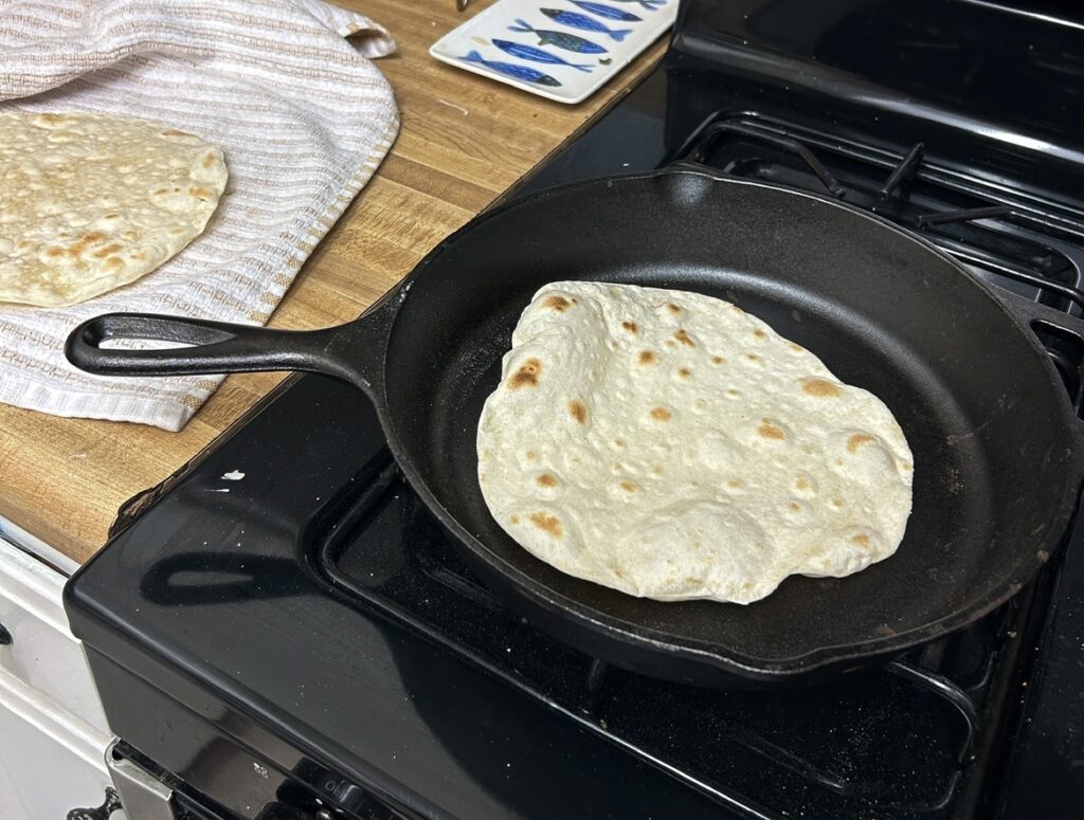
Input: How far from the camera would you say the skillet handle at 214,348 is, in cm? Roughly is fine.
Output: The camera is 67 cm from the skillet handle at 214,348.
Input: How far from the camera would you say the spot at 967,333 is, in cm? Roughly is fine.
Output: Looks like 77 cm.
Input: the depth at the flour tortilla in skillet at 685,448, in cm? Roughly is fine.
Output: Its depth is about 72 cm.
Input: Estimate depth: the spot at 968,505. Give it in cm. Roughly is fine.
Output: Roughly 71 cm from the viewpoint.
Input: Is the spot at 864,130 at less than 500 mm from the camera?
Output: no
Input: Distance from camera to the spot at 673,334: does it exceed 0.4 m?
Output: yes
